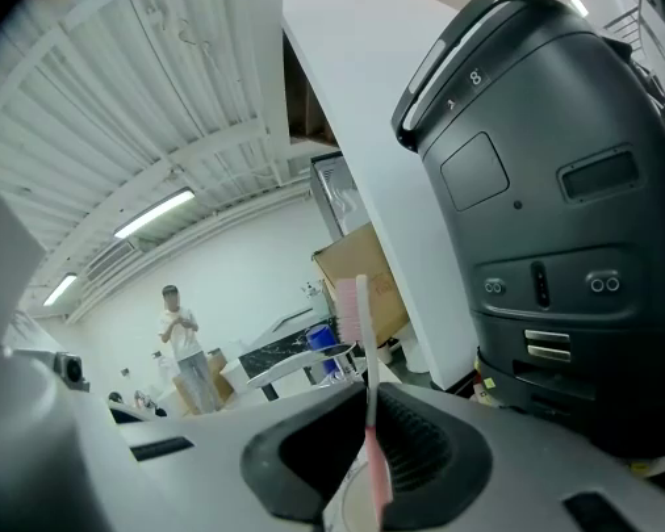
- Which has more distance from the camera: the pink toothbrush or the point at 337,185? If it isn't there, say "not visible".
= point at 337,185
